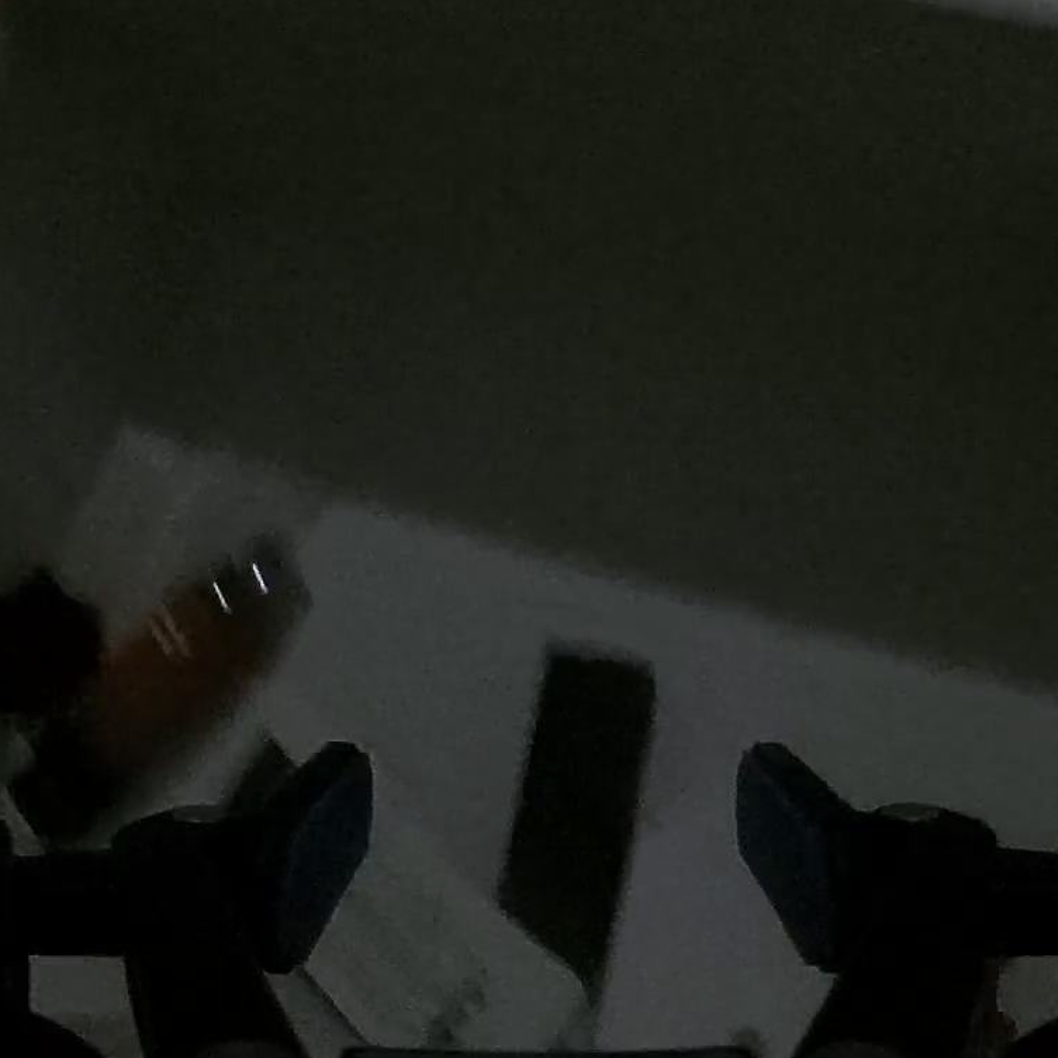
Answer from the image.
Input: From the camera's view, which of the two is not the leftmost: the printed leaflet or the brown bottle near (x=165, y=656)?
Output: the printed leaflet
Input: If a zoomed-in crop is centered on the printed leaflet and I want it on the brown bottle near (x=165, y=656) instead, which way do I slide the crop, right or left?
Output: left
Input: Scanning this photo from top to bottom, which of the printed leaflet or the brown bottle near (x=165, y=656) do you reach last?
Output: the printed leaflet
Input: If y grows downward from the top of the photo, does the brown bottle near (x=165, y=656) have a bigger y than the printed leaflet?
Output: no
